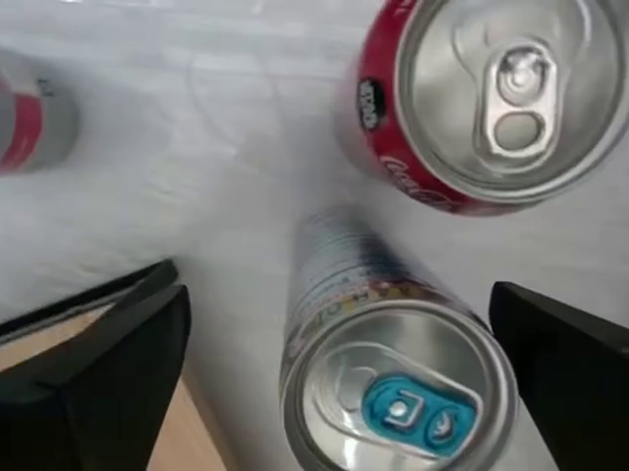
Q: In the wrist camera image, what side-to-side and up-down translation aligns the tool tip with the red cola can at (490, 97), in cm? Reply in plain English.
A: Needs 2.9 centimetres to the right and 5.2 centimetres up to point at the red cola can at (490, 97).
